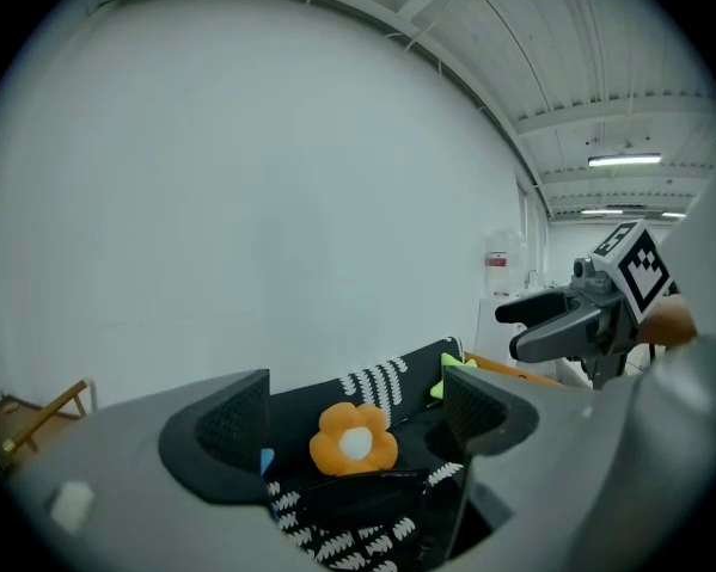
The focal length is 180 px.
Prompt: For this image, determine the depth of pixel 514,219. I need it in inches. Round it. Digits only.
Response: 62

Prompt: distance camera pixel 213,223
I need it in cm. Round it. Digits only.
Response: 40

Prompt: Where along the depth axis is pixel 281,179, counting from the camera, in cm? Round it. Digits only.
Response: 48

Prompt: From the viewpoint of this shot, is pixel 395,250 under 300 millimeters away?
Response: no

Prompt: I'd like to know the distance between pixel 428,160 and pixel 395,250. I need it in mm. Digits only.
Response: 560

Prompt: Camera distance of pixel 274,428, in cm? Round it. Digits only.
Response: 45

